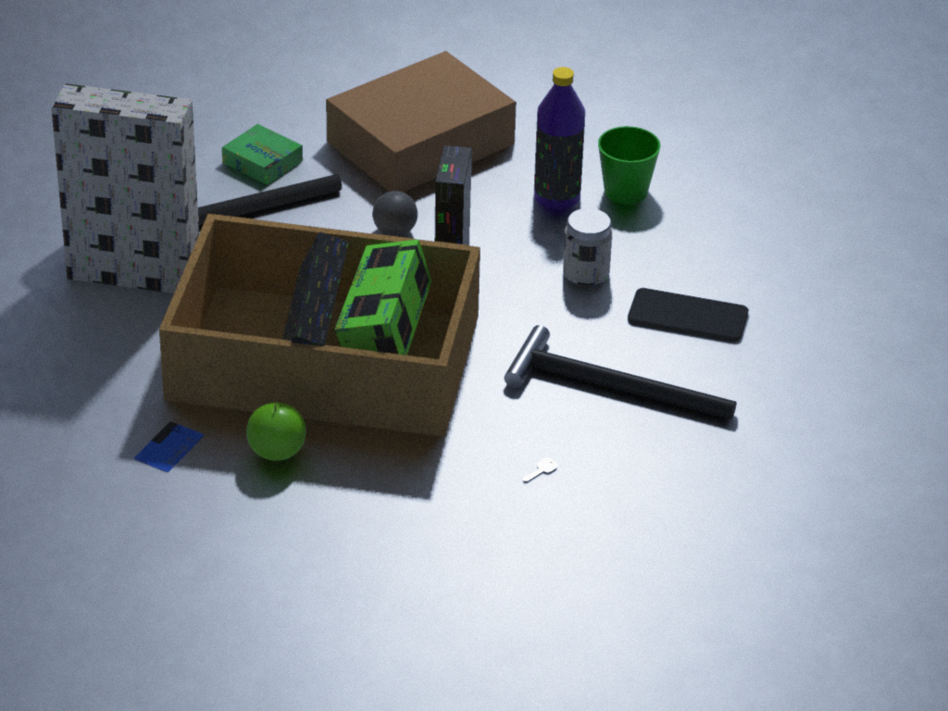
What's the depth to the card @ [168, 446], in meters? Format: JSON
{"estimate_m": 3.55}
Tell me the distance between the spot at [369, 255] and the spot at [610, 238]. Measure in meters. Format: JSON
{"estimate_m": 0.35}
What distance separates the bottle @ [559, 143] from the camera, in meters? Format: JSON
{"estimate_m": 3.90}
